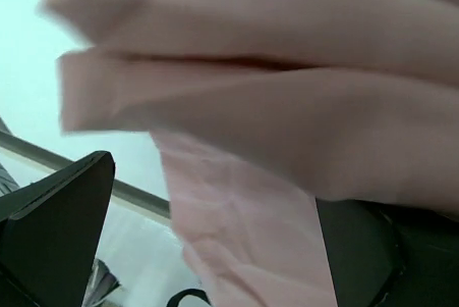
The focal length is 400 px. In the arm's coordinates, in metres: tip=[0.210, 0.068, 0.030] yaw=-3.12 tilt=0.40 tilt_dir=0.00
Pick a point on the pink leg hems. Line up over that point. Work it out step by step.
Pink leg hems: pixel (243, 235)
Going straight down, the gripper lands at: (236, 114)
Offset right in the image ≈ 0.014 m
Offset up in the image ≈ -0.059 m
Image right, in the arm's axes = (cos(yaw), sin(yaw)) = (cos(-3.12), sin(-3.12)) = (-1.000, -0.022)
Image up, in the arm's axes = (-sin(yaw), cos(yaw)) = (0.022, -1.000)
Move = offset right × image right + offset up × image up = 0.014 × (-1.000, -0.022) + (-0.059) × (0.022, -1.000) = (-0.015, 0.059) m
Target = tip + move = (0.210, 0.068) + (-0.015, 0.059) = (0.195, 0.127) m
Distance to move = √((-0.015)² + 0.059²) = 0.061 m
Lined up already (within 0.02 m)? 0.061 ≥ 0.02, so no
